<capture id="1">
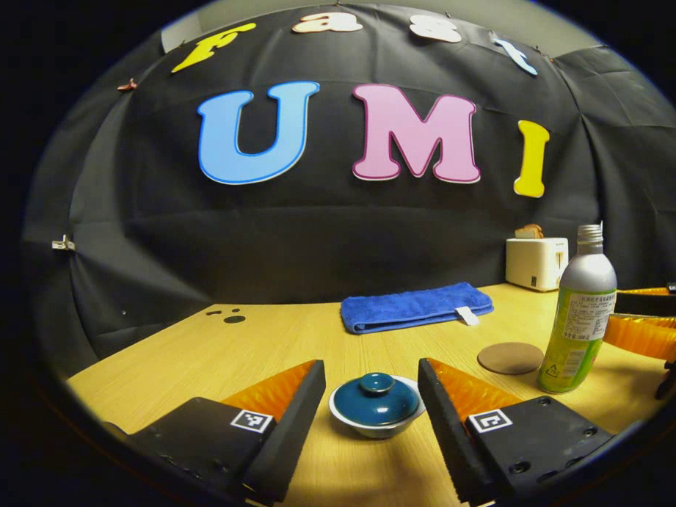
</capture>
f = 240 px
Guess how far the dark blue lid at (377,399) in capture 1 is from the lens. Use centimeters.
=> Approx. 12.4 cm.
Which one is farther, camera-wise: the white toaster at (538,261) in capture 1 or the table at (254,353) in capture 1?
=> The white toaster.
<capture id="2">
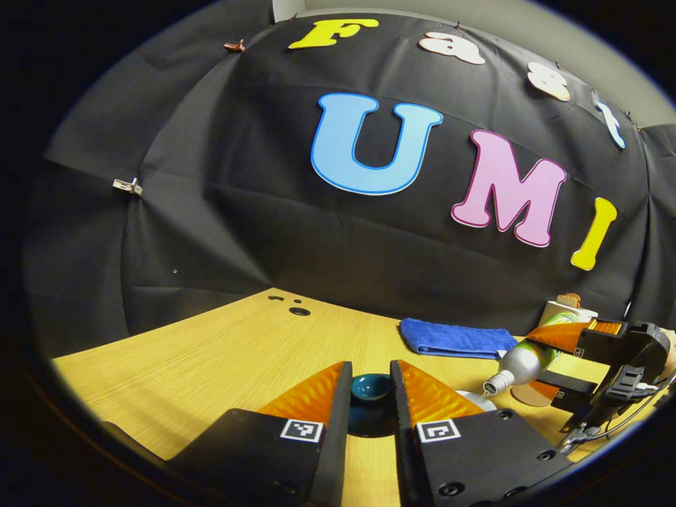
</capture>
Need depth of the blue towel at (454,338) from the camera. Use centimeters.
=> Approx. 45.3 cm.
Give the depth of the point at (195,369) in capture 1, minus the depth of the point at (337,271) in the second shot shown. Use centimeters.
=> -37.4 cm.
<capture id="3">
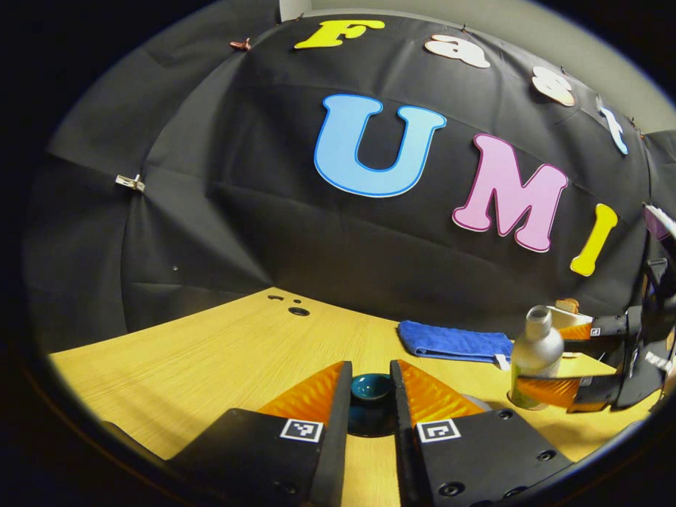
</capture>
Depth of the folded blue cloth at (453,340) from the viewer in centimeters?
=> Approx. 45.9 cm.
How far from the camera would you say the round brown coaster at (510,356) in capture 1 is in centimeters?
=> Approx. 20.2 cm.
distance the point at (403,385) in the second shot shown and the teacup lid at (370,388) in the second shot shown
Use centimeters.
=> Approx. 2.2 cm.
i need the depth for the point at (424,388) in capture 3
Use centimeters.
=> Approx. 9.5 cm.
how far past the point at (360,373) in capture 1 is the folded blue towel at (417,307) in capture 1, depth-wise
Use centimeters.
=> Approx. 17.6 cm.
